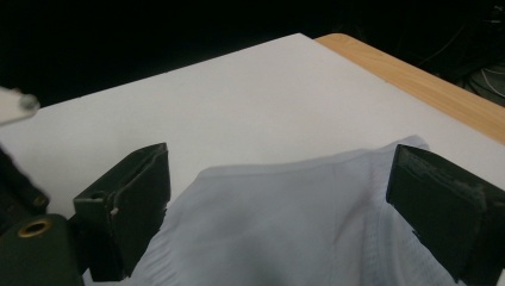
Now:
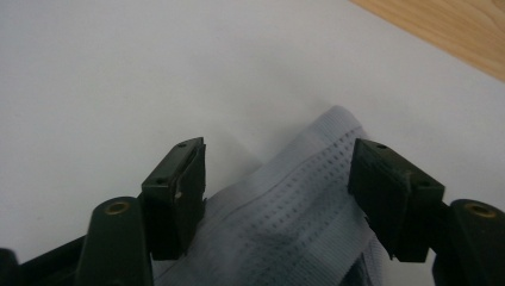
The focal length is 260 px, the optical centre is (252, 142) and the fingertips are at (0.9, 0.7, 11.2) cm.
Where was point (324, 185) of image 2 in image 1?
[408, 159]
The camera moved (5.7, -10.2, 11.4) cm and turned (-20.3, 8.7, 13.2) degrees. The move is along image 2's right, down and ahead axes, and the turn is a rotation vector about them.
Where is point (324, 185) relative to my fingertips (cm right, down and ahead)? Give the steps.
Match in image 1: (408, 159)
Lens distortion: small
Without the rotation = (408, 159) rotated by (20.3, -8.7, -13.2) degrees = (355, 36)
Shift in y = 36 - 185 = -149 px
Pixels from centre = 36 - 142 = -106 px
Depth = (focal length · move down - pixels from centre · move ahead) / shift = (260 · (-10.2) - (-106) · 11.4) / (-149) = (-2652 - (-1208.4)) / (-149) = -1443.6 / (-149) = 9.7 cm
Right of the camera = (x - centre x) · depth / focal length = (324 - 252) · 9.7 / 260 = 2.7 cm
Down from the camera = (y - centre y) · depth / focal length = (185 - 142) · 9.7 / 260 = 1.6 cm
Offset = (right, down, depth) - fingertips = (2.7, 1.6, 9.7) - (0.9, 0.7, 11.2) = (1.8, 0.9, -1.5) cm
Between the fingers? yes
